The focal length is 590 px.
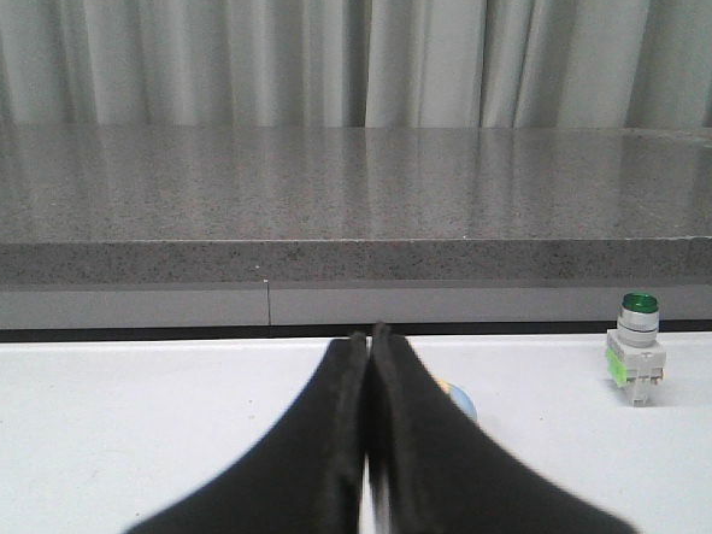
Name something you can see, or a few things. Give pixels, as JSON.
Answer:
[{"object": "bell", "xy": [463, 399]}]

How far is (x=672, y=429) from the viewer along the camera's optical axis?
1.394 feet

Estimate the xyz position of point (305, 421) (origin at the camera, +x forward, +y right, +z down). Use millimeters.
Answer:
(85, -7, 22)

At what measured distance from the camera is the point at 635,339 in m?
0.435

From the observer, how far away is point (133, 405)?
45.7cm

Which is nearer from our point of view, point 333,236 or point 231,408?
point 231,408

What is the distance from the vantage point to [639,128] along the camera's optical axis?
1090 millimetres

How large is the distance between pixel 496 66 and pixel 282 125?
0.414 meters

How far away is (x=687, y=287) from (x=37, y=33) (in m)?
1.097

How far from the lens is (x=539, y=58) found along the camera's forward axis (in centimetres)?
106.6

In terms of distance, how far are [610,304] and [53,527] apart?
0.473 m

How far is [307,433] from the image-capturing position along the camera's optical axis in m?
0.081

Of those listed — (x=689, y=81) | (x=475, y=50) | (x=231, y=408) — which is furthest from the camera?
(x=689, y=81)

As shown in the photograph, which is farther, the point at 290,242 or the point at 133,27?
the point at 133,27

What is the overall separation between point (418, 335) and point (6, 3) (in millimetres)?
948

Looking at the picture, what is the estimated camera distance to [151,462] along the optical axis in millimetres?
400

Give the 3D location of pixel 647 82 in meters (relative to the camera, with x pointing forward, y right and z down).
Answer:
(1.151, 0.577, -0.365)

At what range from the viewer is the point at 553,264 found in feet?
1.718
